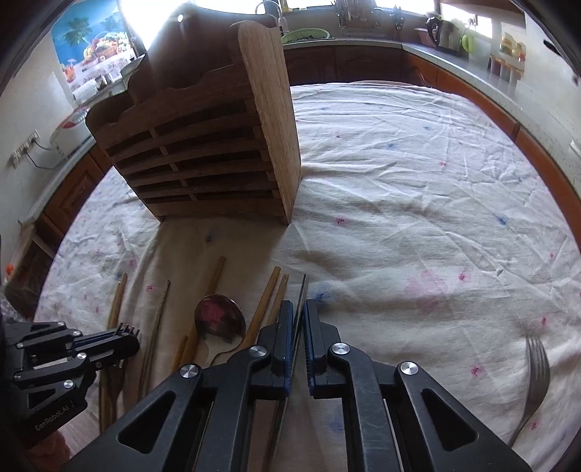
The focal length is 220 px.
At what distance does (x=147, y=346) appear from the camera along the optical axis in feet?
0.415

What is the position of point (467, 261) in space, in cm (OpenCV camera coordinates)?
(12.1, 0.8, 12.3)

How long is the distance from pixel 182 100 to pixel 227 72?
32mm

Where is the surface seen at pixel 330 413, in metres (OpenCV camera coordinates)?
(0.018, 0.086, 0.093)

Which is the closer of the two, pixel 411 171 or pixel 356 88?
pixel 411 171

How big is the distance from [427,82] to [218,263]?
972mm

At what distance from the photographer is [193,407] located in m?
0.054

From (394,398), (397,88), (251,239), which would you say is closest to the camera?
(394,398)

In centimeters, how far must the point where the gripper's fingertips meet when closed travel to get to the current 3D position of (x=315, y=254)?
4.0

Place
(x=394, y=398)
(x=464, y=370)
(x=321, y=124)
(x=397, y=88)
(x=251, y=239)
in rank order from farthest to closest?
1. (x=397, y=88)
2. (x=321, y=124)
3. (x=251, y=239)
4. (x=464, y=370)
5. (x=394, y=398)

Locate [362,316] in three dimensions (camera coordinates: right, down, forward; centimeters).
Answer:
(3.8, 3.8, 12.0)

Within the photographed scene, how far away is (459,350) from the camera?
95 millimetres

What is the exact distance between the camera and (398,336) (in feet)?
0.359

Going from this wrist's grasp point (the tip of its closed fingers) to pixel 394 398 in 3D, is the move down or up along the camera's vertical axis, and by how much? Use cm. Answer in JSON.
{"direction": "down", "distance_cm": 1.8}

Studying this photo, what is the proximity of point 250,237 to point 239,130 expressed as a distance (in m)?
0.081

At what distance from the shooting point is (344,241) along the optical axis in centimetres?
14.9

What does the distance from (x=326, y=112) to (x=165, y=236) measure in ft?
0.839

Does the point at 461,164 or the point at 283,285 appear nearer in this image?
the point at 283,285

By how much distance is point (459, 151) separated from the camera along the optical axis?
0.187 meters

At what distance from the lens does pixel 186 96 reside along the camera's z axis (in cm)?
8.7

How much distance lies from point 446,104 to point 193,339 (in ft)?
1.548

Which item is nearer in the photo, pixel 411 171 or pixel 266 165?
pixel 266 165

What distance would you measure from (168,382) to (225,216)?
0.143 metres

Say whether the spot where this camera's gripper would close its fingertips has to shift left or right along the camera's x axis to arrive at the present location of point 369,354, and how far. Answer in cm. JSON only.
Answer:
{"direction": "right", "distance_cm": 3.9}

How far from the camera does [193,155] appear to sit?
0.123 meters

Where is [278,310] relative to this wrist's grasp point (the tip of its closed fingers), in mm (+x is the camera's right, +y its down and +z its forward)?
(-11, 0, 2)

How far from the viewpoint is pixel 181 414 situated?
0.047m
